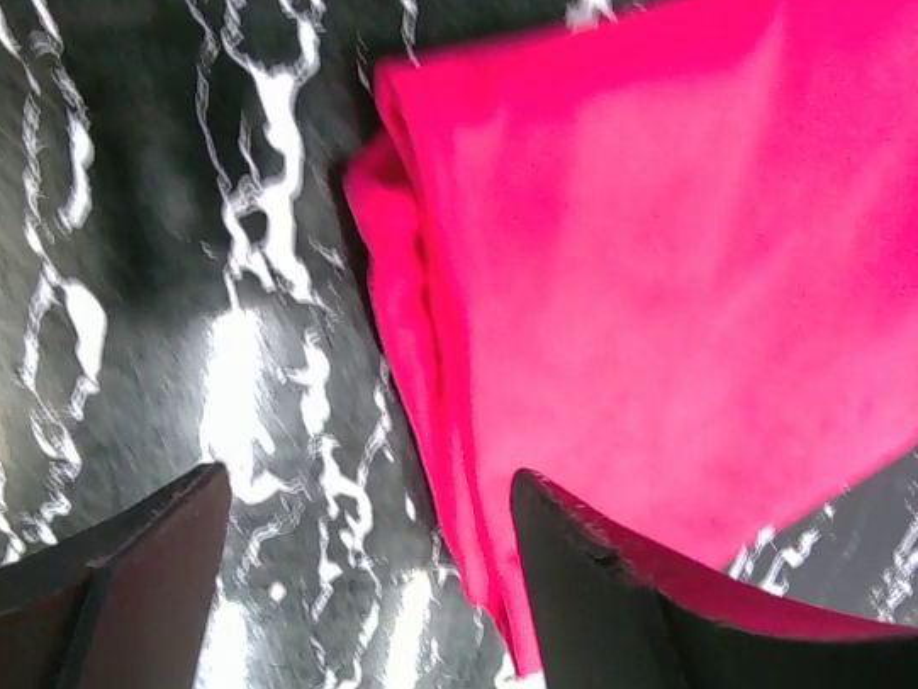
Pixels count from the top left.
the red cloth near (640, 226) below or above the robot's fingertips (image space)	Above.
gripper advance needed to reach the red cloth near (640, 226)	0.087 m.
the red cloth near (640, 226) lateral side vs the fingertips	Right.
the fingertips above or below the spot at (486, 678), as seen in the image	Above.
